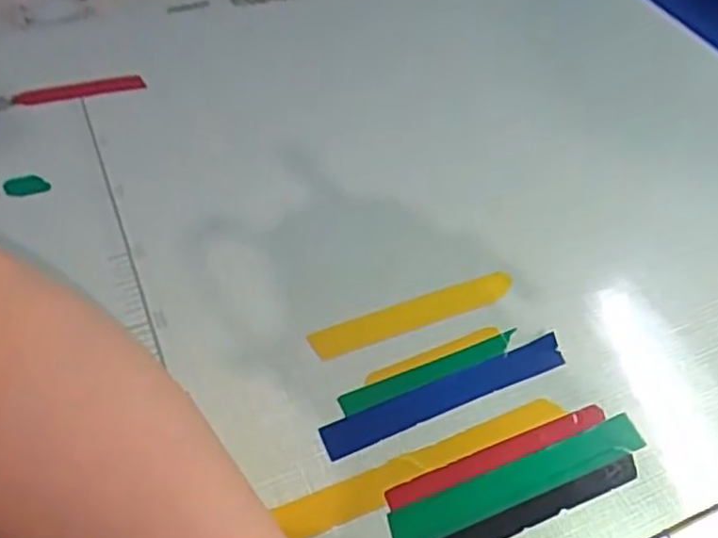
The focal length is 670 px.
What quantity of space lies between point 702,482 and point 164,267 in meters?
0.279

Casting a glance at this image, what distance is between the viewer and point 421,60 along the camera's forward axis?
688mm

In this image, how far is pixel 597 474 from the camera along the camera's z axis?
0.956 feet

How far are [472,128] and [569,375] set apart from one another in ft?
1.918

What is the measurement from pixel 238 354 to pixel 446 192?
71.6cm

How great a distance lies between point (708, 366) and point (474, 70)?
1.646ft

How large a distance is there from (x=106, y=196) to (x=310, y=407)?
180 mm

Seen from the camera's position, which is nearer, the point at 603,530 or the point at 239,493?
the point at 239,493

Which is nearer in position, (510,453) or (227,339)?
(510,453)

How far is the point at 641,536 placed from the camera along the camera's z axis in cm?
27.6

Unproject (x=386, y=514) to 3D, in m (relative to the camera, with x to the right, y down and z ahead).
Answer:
(0.011, 0.101, 0.277)

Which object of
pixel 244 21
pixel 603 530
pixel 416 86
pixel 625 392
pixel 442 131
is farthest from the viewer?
pixel 442 131

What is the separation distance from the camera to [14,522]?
232mm

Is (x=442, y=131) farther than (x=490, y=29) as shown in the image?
Yes

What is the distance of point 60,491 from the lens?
21.9 centimetres

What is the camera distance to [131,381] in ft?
0.826

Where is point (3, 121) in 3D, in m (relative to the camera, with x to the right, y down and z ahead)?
(-0.225, -0.094, 0.426)

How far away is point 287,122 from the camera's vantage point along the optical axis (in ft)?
2.263

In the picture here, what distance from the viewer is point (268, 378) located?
1.029 ft

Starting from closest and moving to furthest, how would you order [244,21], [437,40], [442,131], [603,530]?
[603,530] → [244,21] → [437,40] → [442,131]

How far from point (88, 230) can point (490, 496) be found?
0.251m

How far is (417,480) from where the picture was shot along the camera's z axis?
28.6cm

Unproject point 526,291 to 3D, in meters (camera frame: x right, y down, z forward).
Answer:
(0.087, 0.012, 0.349)
